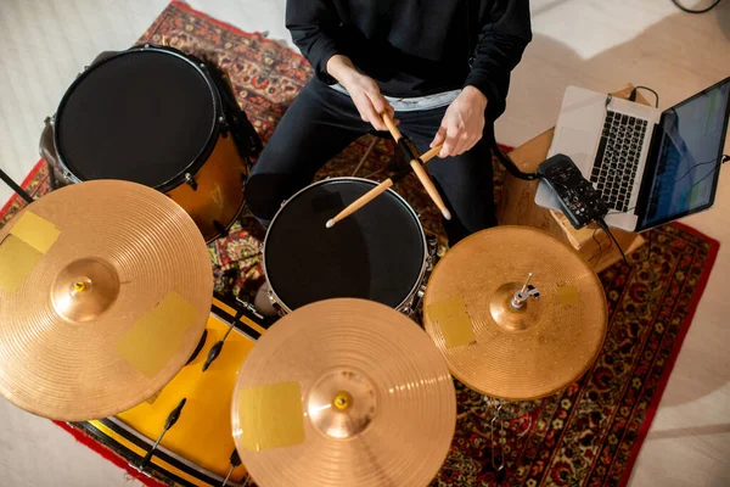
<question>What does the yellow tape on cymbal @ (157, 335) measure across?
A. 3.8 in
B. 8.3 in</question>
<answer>A.</answer>
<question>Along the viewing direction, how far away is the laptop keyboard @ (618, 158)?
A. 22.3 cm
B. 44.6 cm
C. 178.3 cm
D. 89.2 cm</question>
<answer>C.</answer>
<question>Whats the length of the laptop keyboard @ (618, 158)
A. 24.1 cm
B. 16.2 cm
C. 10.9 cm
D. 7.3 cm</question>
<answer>A.</answer>
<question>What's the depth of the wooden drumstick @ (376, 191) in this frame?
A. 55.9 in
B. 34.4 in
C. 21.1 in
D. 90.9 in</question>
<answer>A.</answer>
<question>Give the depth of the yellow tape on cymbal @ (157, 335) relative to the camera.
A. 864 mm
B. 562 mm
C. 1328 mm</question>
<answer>C.</answer>
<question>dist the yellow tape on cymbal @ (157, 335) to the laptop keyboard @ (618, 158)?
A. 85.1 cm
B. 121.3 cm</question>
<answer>B.</answer>
